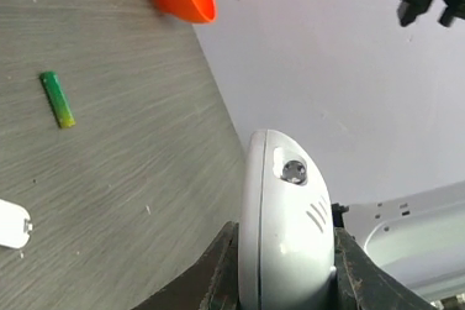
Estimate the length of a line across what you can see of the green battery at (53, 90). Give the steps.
Actual span ≈ 4.3 cm
Edges: (46, 71), (68, 126)
Span in pixels = √((68 − 46)² + (126 − 71)²) = 59 px
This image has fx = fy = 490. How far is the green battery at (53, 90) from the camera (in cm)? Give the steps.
Distance from the camera = focal length × actual span ÷ span in pixels = 490 × 4.3 ÷ 59 = 35.7 cm
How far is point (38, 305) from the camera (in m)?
0.285
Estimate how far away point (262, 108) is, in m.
0.798
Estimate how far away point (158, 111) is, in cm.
52.5
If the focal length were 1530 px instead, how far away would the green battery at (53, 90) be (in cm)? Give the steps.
Distance from the camera = focal length × actual span ÷ span in pixels = 1530 × 4.3 ÷ 59 = 111.5 cm
